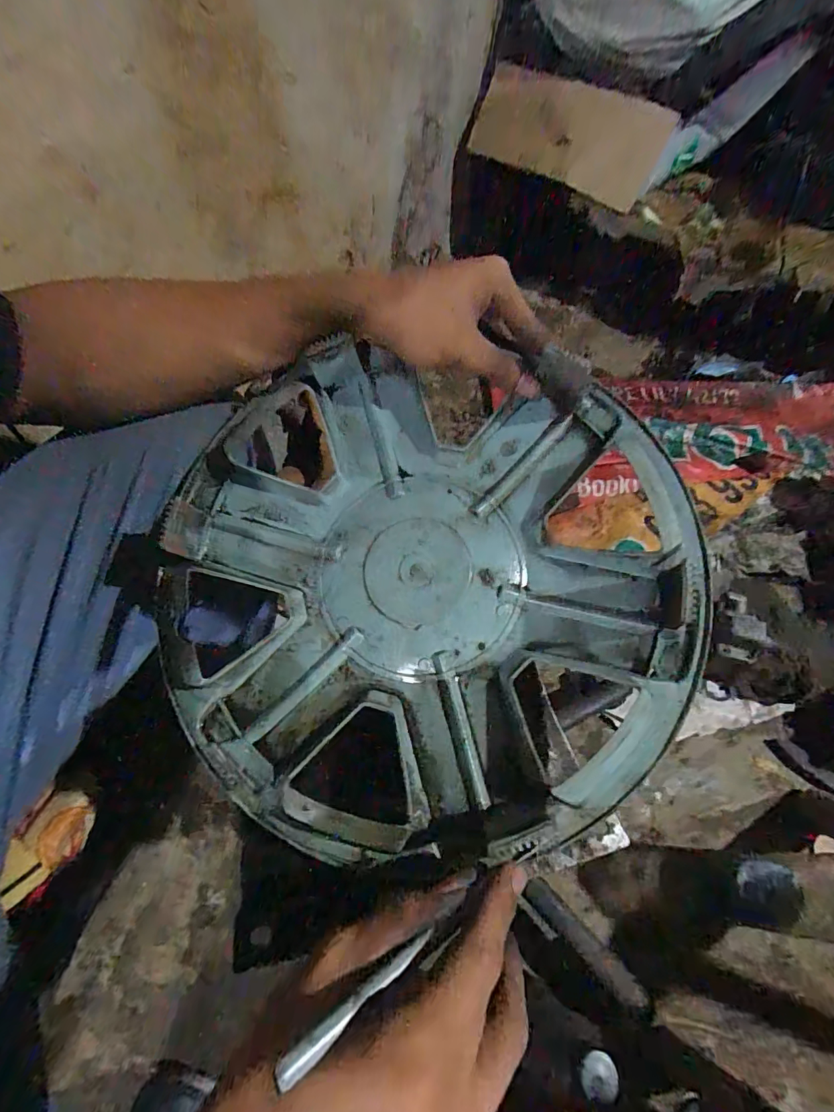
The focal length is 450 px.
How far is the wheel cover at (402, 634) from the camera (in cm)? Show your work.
Opposite edges: (156, 599), (710, 599)
Actual size ~ 37.1 cm
Size in the image = 710 - 156 = 554 px
Depth = focal length * actual size / size in the image = 450 * 37.1 / 554 = 30.1 cm
